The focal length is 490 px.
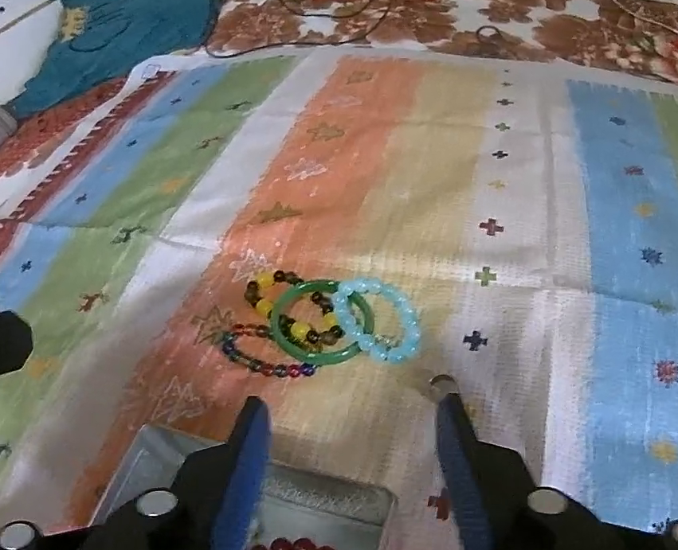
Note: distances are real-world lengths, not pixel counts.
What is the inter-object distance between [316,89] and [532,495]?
1.985 feet

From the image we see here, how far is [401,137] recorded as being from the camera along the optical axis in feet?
1.673

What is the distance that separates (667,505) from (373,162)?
39.7 cm

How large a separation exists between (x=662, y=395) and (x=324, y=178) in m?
0.356

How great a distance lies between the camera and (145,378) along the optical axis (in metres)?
0.336

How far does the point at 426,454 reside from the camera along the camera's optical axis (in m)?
0.275

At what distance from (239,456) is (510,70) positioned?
657 millimetres

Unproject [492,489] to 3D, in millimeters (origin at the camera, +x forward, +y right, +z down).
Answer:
(81, 28, 39)

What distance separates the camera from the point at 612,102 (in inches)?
20.86

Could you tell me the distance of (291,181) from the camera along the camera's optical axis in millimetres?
481

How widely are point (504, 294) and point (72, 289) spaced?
0.382 metres

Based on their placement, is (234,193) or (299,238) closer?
(299,238)

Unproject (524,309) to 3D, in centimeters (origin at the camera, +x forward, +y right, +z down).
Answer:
(33.3, 13.2, 2.4)

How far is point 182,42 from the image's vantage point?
0.814 m

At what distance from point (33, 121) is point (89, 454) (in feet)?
2.372

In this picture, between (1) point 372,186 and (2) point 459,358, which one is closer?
(2) point 459,358

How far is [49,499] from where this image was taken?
0.882 ft

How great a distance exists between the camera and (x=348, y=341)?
0.343 m

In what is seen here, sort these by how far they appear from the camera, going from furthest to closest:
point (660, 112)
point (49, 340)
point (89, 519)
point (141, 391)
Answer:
point (660, 112) → point (49, 340) → point (141, 391) → point (89, 519)

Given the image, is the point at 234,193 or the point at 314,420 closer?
the point at 314,420

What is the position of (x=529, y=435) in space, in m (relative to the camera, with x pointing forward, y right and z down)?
(0.268, 0.114, 0.096)

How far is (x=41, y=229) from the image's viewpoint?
50.0 centimetres

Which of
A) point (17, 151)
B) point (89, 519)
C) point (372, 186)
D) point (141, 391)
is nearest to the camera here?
point (89, 519)
